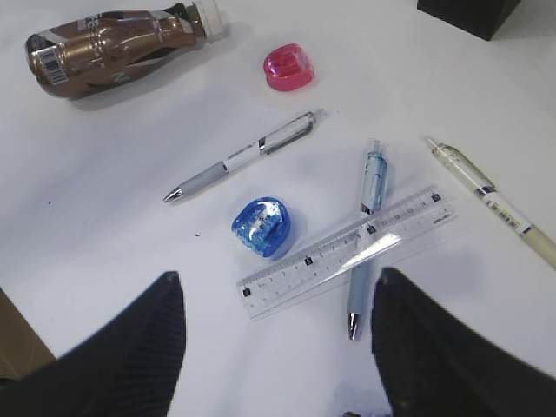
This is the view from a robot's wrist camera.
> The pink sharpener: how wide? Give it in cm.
4.0 cm
